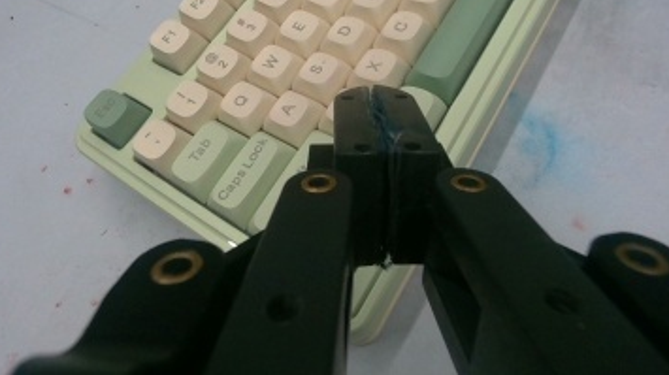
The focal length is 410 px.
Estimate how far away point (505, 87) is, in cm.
14.8
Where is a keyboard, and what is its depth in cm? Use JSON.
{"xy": [336, 8], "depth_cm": 16.3}
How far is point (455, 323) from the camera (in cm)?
7.3
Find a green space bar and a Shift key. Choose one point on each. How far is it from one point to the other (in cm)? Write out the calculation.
Green space bar: pixel (443, 65), depth: about 13.9 cm
Shift key: pixel (244, 183), depth: about 13.5 cm
Gap across the image: about 7.8 cm
Depth gap = 13.9 - 13.5 = 0.4 cm
Straight-line distance = sqrt(gap across the image^2 + depth gap^2) = sqrt(7.8^2 + 0.4^2) = 7.8 cm
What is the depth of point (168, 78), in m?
0.169
